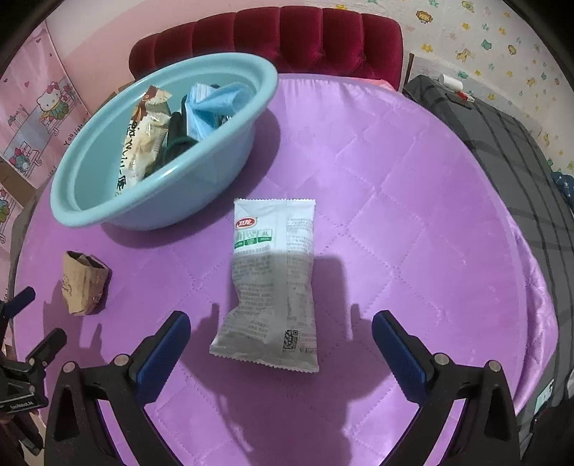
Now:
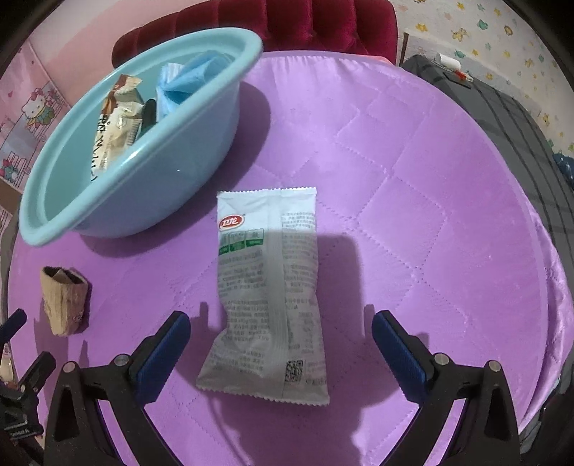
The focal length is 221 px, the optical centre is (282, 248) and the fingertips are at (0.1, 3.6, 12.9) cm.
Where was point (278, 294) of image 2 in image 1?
[281, 279]
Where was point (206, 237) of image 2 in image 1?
[223, 234]
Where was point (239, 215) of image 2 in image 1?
[253, 218]
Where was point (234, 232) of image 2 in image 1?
[248, 231]
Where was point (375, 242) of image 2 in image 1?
[360, 245]
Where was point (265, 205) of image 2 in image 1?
[274, 212]
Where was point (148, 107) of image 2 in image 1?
[174, 118]
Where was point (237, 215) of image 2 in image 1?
[251, 218]
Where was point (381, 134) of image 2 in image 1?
[374, 157]
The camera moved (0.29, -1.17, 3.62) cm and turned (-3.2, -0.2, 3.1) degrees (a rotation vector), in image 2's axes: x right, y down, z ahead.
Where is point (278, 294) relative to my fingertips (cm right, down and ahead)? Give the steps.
Match in image 1: (281, 279)
Lens distortion: small
Without the rotation = (281, 279) rotated by (3.2, 0.2, -3.1) degrees = (283, 266)
Shift in y = 266 - 294 = -28 px
Pixels from centre = 266 - 248 = 18 px
Depth = (focal length · move down - pixels from centre · move ahead) / shift = (221 · (-1.17) - 18 · 3.62) / (-28) = (-258.57 - 65.16) / (-28) = -323.73 / (-28) = 11.6 cm
Right of the camera = (x - centre x) · depth / focal length = (278 - 282) · 11.6 / 221 = -0.2 cm
Down from the camera = (y - centre y) · depth / focal length = (294 - 248) · 11.6 / 221 = 2.4 cm
From the fingertips = (right, down, depth) - fingertips = (-0.2, 2.4, 11.6) - (0.1, 3.6, 12.9) = (-0.3, -1.2, -1.3) cm
Is that point where the fingertips would close? maybe
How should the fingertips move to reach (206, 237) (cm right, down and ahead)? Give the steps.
Match in image 1: (223, 234)
Lens distortion: too large to triangulate
Estimated depth ≈ 15.9 cm
Right of the camera ≈ -5.8 cm
Down from the camera ≈ -0.8 cm
From the fingertips = (right, down, depth) - fingertips = (-5.8, -0.8, 15.9) - (0.1, 3.6, 12.9) = (-5.9, -4.4, 3.0) cm
Is that point where the fingertips would close? no
